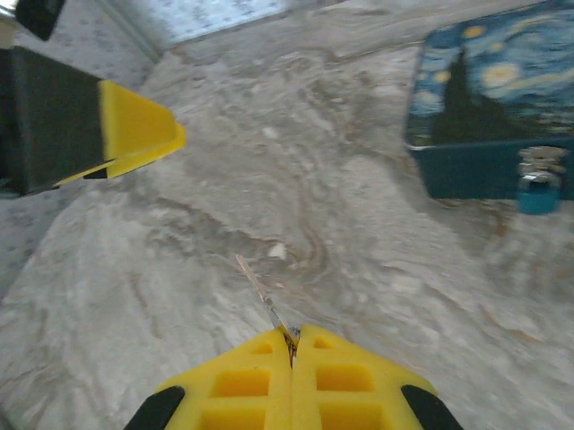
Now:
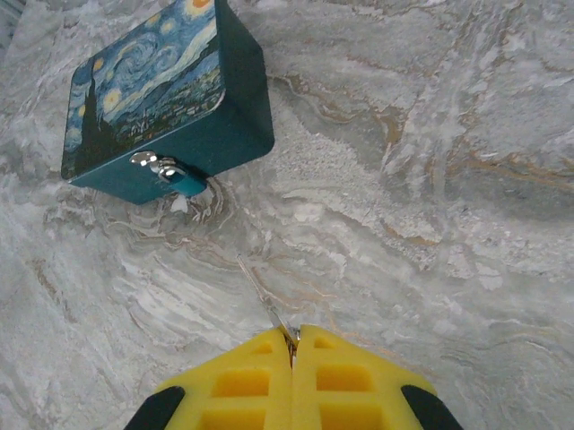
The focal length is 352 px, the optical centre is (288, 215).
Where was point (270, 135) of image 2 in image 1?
hidden
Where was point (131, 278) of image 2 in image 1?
[221, 309]
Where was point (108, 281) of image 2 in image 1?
[197, 307]
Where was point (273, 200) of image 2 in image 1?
[372, 265]
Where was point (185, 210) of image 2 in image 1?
[282, 257]
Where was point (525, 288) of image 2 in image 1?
out of view
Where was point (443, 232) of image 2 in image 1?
[547, 332]
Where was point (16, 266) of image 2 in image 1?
[114, 275]
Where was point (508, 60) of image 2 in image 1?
out of view
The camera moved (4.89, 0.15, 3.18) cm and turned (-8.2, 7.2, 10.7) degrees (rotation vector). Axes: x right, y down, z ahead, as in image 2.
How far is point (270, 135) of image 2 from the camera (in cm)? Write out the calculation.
In image 1: hidden, so can't triangulate
Estimated depth ≈ 29.1 cm
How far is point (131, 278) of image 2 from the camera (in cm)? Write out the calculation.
In image 1: (221, 309)
Lens distortion: small
Corrected for the turn = (221, 309) rotated by (8.2, -7.2, -10.7) degrees = (191, 274)
Parallax in x = 191 − 131 = 60 px
Pixels from centre = 191 − 288 = -97 px
Depth = (focal length × move right − pixels from centre × move ahead) ÷ parallax = (352 × 4.89 − (-97) × 3.18) ÷ 60 = (1721.28 − (-308.46)) ÷ 60 = 2029.74 ÷ 60 = 33.8 cm
